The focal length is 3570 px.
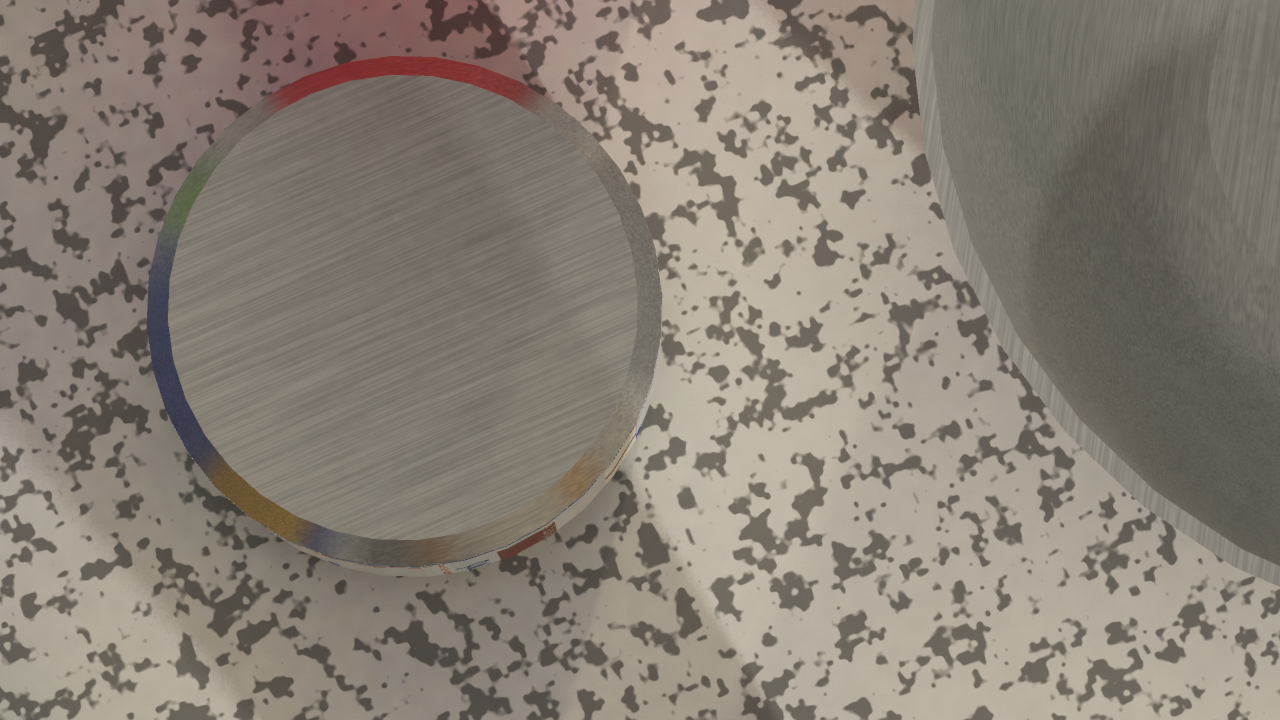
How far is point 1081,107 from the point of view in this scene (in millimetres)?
610

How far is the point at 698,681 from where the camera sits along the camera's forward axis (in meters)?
0.612

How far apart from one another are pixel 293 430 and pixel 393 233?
0.036m

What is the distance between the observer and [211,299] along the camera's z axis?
23.03 inches

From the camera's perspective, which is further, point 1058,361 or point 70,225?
point 70,225

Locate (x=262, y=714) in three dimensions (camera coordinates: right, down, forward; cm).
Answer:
(-6.5, 6.1, 61.2)

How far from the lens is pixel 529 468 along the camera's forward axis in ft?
1.908

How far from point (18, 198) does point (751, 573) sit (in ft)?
0.470

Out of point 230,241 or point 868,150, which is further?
point 868,150

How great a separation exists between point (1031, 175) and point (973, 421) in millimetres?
47

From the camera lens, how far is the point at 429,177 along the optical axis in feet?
1.927

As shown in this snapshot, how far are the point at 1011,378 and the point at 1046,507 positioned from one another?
2.3 cm

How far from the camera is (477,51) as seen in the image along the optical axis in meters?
0.626

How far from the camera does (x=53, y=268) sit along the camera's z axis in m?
0.621

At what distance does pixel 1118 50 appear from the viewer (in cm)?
61.6

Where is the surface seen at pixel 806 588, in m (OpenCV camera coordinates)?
(0.029, 0.039, 0.614)
